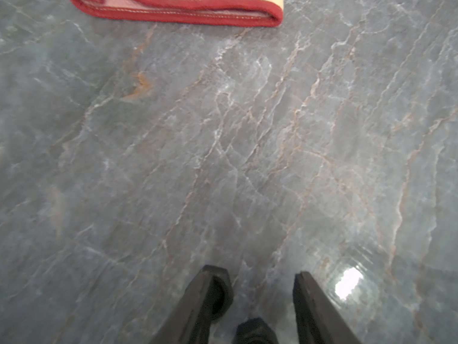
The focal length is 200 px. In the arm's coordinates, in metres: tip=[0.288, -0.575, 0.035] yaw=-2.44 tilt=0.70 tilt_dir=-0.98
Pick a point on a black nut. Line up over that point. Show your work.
Black nut: at (254, 338)
Where the gripper would land: (247, 274)
Error right in the image ≈ 0.002 m
Error up in the image ≈ -0.023 m
Image right, in the arm's axes = (cos(yaw), sin(yaw)) = (cos(-2.44), sin(-2.44)) = (-0.764, -0.645)
Image up, in the arm's axes = (-sin(yaw), cos(yaw)) = (0.645, -0.764)
Move = error right × image right + error up × image up = 0.002 × (-0.764, -0.645) + (-0.023) × (0.645, -0.764) = (-0.016, 0.016) m
New position = tip + move = (0.288, -0.575) + (-0.016, 0.016) = (0.272, -0.559) m
Distance to move = √((-0.016)² + 0.016²) = 0.023 m
Lined up to begin with (within 0.02 m)? 0.023 ≥ 0.02, so no
